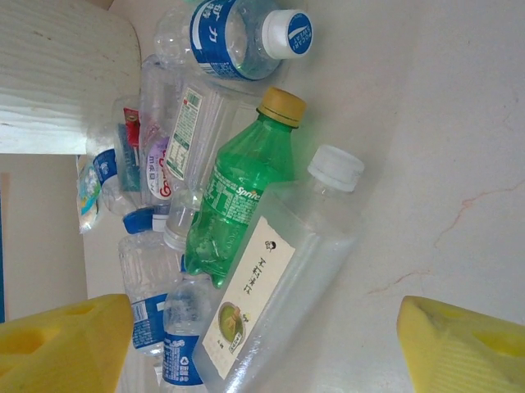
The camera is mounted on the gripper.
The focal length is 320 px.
<question>Determine the vector, in m, from the camera's origin to the bottle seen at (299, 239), with components along x right, y down, z forward.</question>
<answer>[0.022, 0.024, 0.182]</answer>
